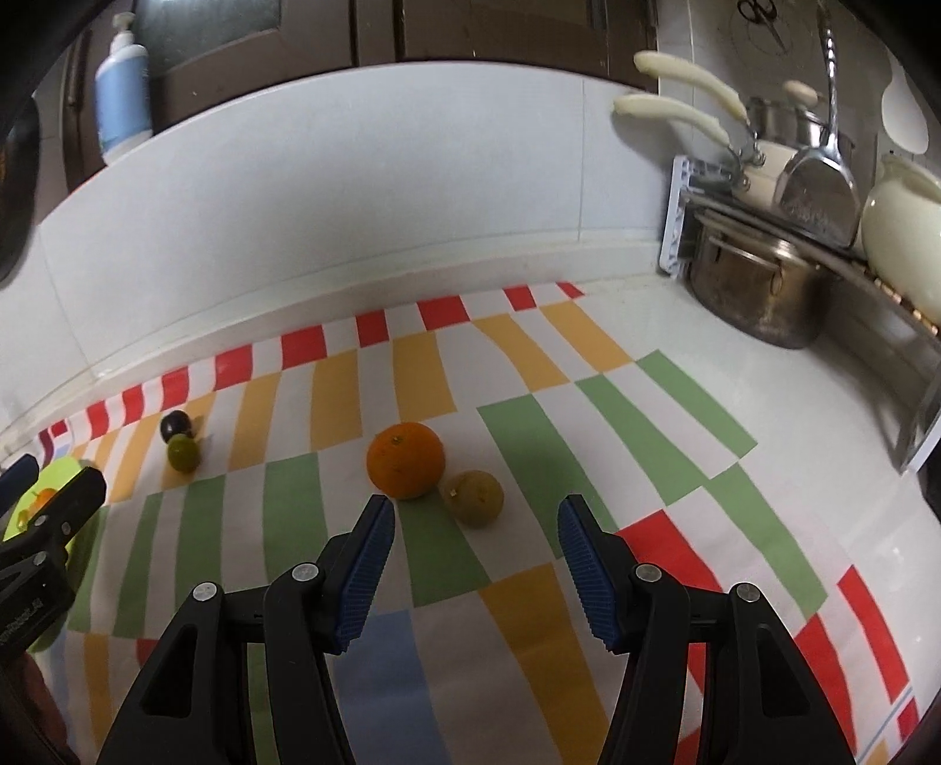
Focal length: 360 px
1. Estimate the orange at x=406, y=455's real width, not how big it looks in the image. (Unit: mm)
42
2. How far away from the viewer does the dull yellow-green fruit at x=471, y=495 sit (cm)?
16.4
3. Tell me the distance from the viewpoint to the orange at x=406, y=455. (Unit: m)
0.174
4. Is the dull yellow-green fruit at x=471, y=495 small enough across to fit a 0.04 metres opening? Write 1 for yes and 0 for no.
1
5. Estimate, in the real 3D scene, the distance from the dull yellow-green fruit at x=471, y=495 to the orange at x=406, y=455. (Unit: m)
0.038
